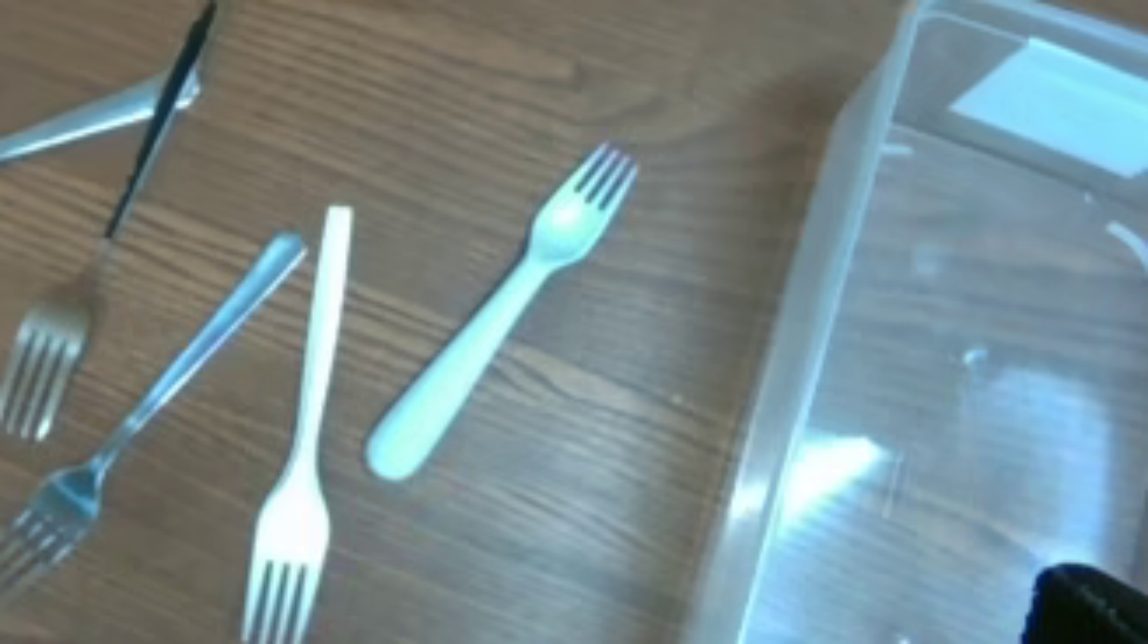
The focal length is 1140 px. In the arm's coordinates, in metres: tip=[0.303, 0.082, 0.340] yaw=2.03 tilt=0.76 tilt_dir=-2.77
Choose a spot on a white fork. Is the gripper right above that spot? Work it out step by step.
White fork: at (488, 323)
Spot straight below the gripper: (390, 559)
Offset right in the image ≈ 0.036 m
Offset up in the image ≈ 0.090 m
Image right, in the arm's axes = (cos(yaw), sin(yaw)) = (cos(2.03), sin(2.03)) = (-0.443, 0.896)
Image up, in the arm's axes = (-sin(yaw), cos(yaw)) = (-0.896, -0.443)
Move = offset right · image right + offset up · image up = 0.036 · (-0.443, 0.896) + 0.090 · (-0.896, -0.443) = (-0.097, -0.008) m
Goal = tip + move = (0.303, 0.082) + (-0.097, -0.008) = (0.206, 0.074) m
Length of the move = √((-0.097)² + (-0.008)²) = 0.097 m
Lined up (within 0.02 m)? 0.097 ≥ 0.02, so no
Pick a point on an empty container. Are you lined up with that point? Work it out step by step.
Empty container: at (1030, 439)
Spot straight below the gripper: (390, 559)
Offset right in the image ≈ 0.256 m
Offset up in the image ≈ 0.049 m
Image right, in the arm's axes = (cos(yaw), sin(yaw)) = (cos(2.03), sin(2.03)) = (-0.443, 0.896)
Image up, in the arm's axes = (-sin(yaw), cos(yaw)) = (-0.896, -0.443)
Move = offset right · image right + offset up · image up = 0.256 · (-0.443, 0.896) + 0.049 · (-0.896, -0.443) = (-0.157, 0.208) m
Goal = tip + move = (0.303, 0.082) + (-0.157, 0.208) = (0.146, 0.290) m
Length of the move = √((-0.157)² + 0.208²) = 0.261 m
Lined up (within 0.02 m)? 0.261 ≥ 0.02, so no
